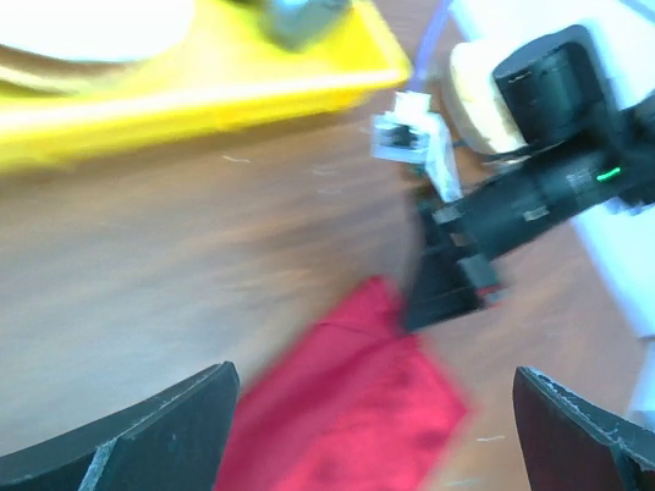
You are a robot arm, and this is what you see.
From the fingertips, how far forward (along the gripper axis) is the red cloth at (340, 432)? roughly 78 millimeters
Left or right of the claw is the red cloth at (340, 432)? left
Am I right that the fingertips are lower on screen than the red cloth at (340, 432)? no
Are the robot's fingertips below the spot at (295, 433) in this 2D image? no
